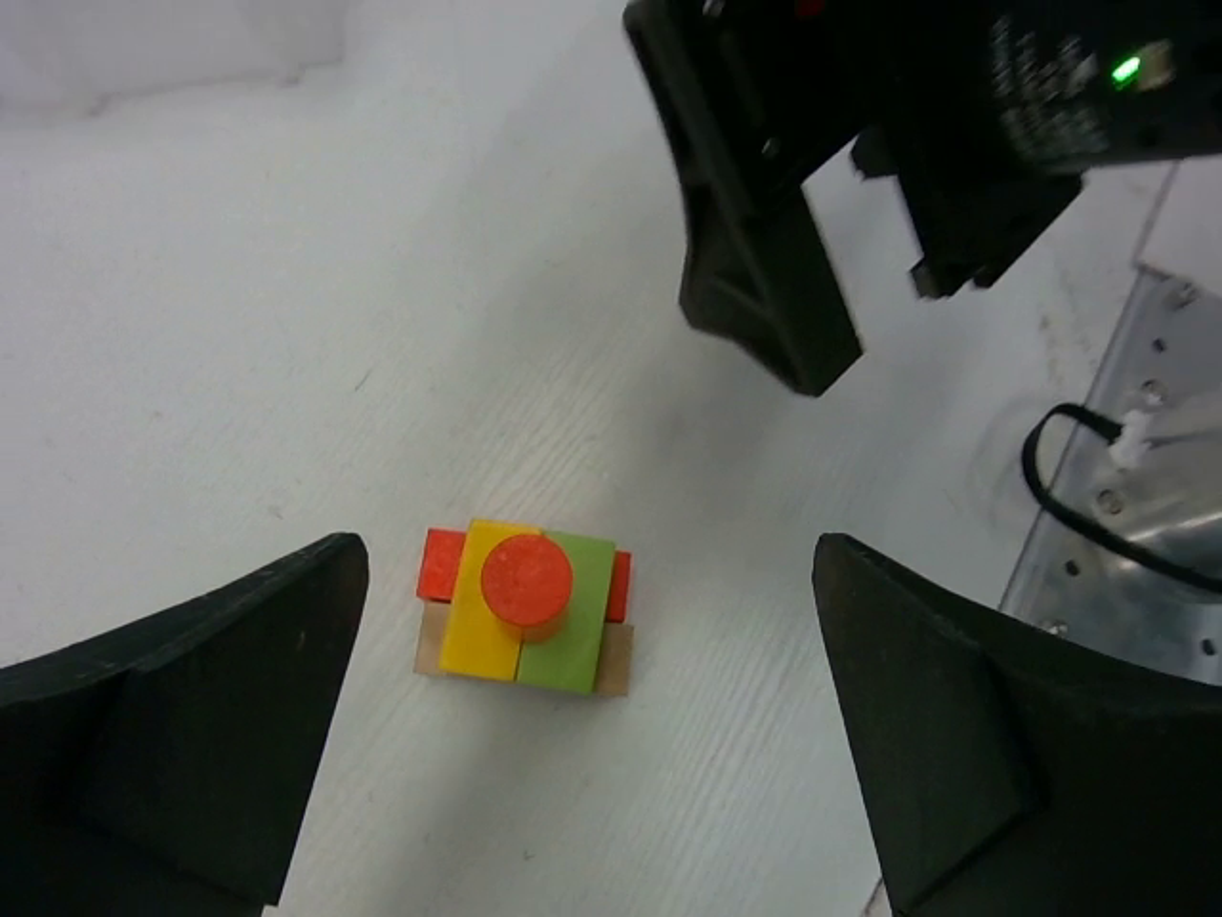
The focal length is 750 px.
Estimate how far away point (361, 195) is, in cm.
33.6
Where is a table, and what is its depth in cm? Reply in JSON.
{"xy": [249, 325], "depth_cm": 31.2}
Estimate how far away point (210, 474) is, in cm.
29.2
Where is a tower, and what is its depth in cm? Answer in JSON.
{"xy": [526, 608], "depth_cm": 20.9}
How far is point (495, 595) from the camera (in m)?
0.210
